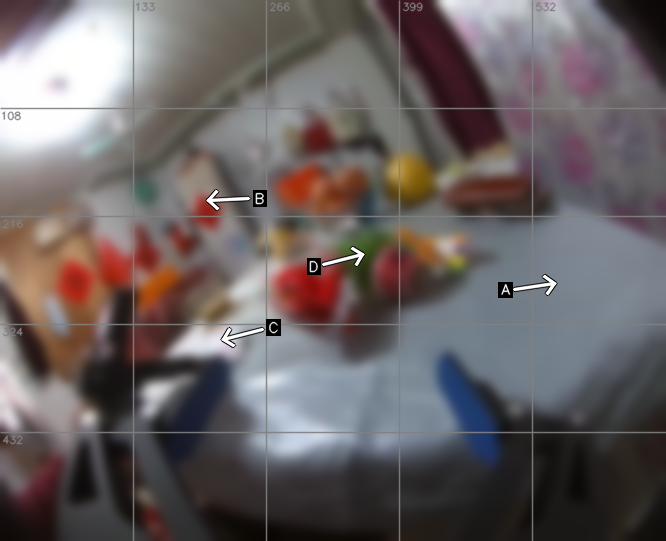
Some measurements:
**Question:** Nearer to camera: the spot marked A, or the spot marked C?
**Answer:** spot marked A

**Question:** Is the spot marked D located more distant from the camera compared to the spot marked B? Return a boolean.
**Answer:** False

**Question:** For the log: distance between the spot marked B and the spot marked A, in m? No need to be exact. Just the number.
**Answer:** 2.81

